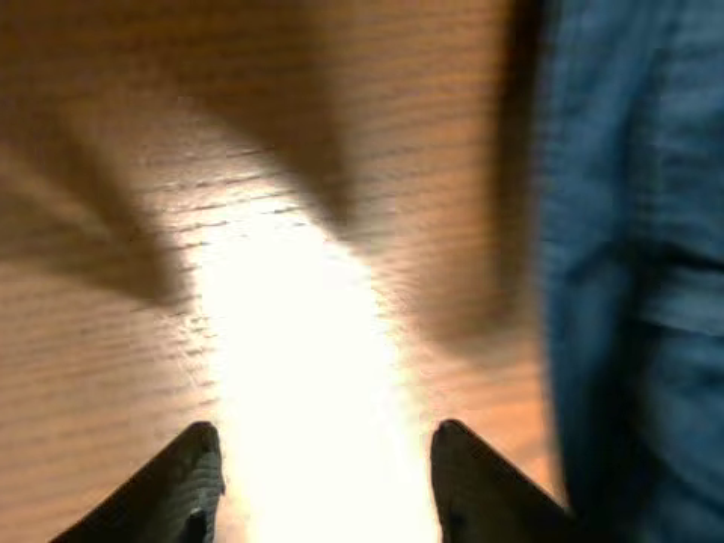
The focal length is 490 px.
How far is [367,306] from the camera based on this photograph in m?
0.124

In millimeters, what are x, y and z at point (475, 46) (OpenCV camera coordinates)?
(22, -45, 99)

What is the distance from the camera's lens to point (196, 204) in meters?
0.096

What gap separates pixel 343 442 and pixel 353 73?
0.340 ft

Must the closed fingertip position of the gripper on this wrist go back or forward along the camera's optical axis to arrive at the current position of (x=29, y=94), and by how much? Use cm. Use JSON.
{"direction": "back", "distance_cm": 1.7}

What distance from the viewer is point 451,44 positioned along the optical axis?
0.318 feet

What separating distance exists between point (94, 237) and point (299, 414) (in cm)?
7.2

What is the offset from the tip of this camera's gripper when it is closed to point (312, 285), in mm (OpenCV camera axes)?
(-4, -30, 20)

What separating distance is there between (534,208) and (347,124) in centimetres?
5.4

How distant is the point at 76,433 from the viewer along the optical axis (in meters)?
0.115

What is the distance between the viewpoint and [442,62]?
3.87 inches

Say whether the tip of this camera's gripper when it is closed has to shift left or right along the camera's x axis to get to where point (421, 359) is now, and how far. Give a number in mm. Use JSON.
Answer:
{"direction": "right", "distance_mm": 24}

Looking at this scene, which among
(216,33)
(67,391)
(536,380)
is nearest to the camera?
(216,33)

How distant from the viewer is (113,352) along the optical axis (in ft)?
0.350

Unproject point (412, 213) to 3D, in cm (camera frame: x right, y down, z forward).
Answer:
(1.1, -1.3, 11.4)

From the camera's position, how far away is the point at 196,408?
0.123 m

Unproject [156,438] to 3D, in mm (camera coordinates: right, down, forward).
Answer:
(-54, 43, 123)

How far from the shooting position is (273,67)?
88 mm

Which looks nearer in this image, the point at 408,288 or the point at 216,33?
the point at 216,33

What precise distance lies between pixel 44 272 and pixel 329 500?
113 mm

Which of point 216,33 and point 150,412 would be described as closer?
point 216,33

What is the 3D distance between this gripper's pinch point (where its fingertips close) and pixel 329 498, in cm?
7.5

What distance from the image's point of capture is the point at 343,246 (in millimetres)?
112

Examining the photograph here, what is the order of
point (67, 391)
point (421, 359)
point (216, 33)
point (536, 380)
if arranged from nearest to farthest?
1. point (216, 33)
2. point (67, 391)
3. point (421, 359)
4. point (536, 380)

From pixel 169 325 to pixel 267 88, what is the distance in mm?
56

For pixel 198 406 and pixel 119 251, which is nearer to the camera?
pixel 119 251

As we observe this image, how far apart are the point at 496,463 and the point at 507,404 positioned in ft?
0.307
